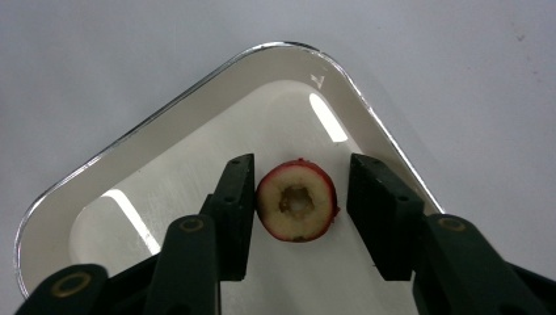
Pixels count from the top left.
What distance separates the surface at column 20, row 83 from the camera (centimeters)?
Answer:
around 13.8 centimeters
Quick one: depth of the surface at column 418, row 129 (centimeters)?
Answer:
around 11.4 centimeters
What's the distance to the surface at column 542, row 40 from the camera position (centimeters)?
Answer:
around 11.0 centimeters
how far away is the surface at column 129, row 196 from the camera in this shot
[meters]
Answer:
around 0.126 meters
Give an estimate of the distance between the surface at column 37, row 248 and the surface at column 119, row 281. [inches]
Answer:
around 3.5 inches
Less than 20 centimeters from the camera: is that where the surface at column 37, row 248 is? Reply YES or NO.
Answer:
YES
